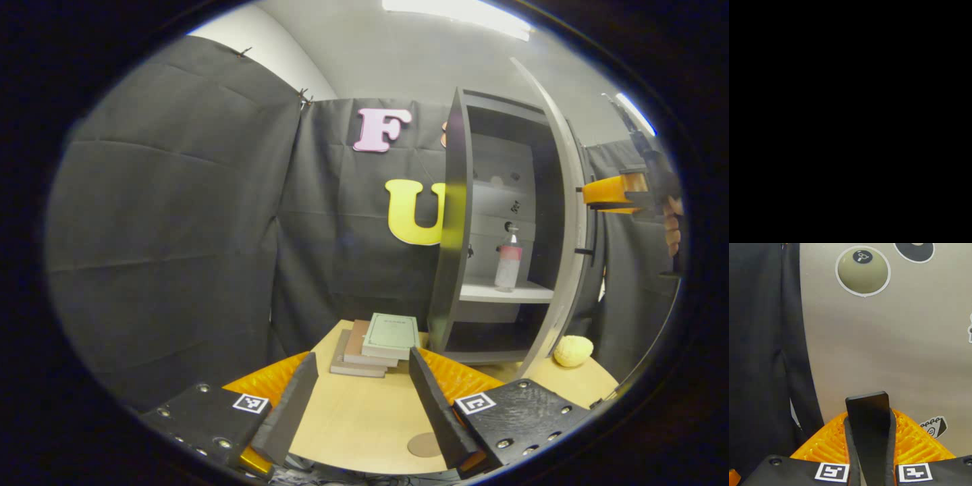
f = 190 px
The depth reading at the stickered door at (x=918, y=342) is 15.1 centimeters.
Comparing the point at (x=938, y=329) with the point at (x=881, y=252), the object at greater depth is the point at (x=938, y=329).
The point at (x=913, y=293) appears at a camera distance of 13.9 centimeters.
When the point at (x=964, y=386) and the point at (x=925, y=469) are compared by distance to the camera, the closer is the point at (x=925, y=469).
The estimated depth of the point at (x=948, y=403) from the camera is 17.3 centimeters.
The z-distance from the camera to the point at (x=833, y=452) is 10.0 centimeters.
